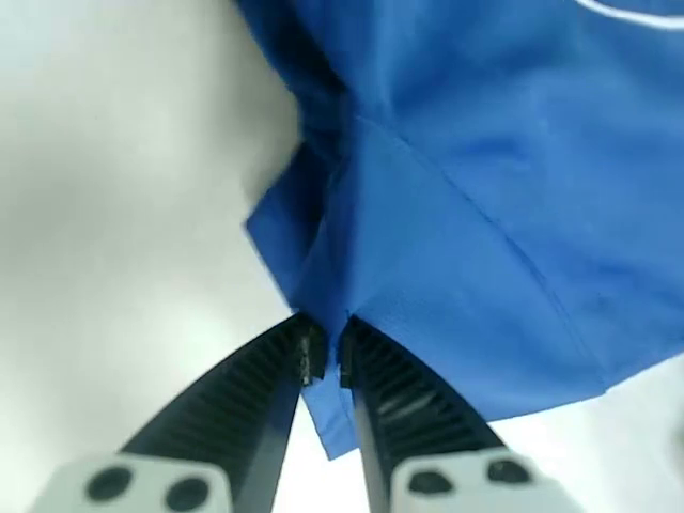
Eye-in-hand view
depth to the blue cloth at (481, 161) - 16.3 cm
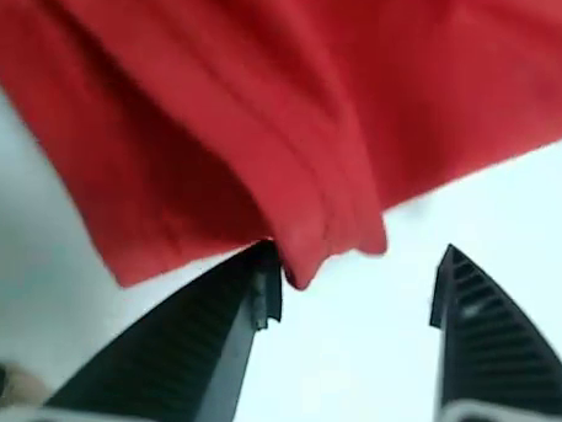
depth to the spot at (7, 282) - 13.4 cm
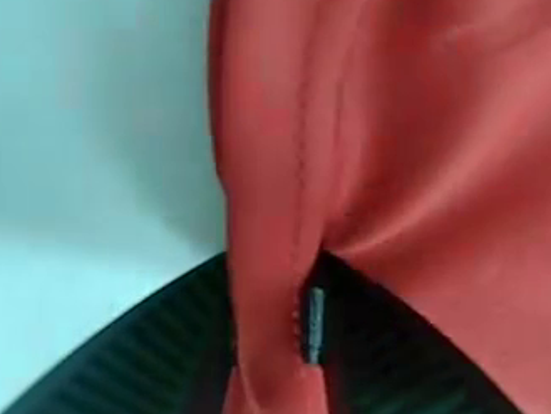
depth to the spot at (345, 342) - 10.8 cm
